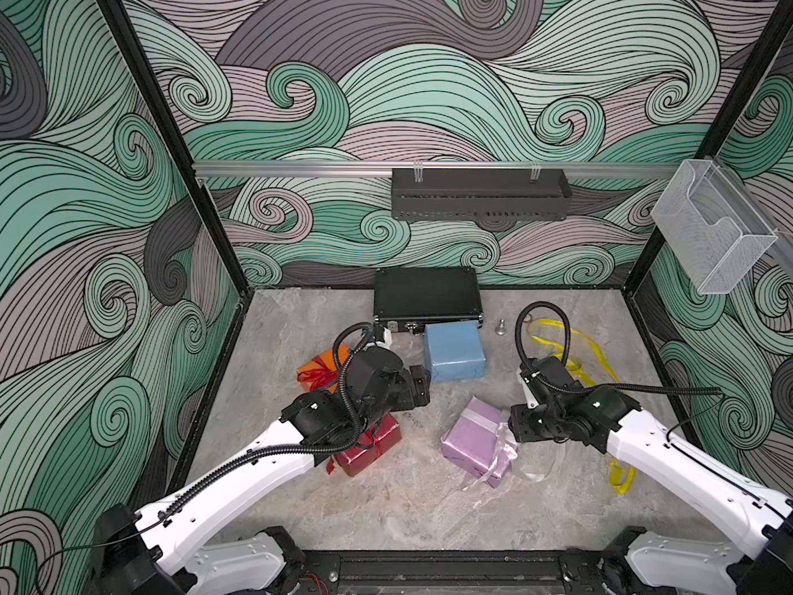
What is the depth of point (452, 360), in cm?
97.0
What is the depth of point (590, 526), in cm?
81.2
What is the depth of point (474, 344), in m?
1.014
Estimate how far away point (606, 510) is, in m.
0.831
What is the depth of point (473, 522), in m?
0.815
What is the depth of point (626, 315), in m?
1.166
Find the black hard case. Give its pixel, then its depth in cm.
(406, 298), 116.2 cm
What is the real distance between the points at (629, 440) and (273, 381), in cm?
81.4
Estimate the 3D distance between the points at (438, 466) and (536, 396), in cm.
34.5
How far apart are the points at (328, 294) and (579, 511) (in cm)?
85.8
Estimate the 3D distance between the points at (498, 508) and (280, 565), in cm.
43.1
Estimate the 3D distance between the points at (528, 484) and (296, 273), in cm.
87.2
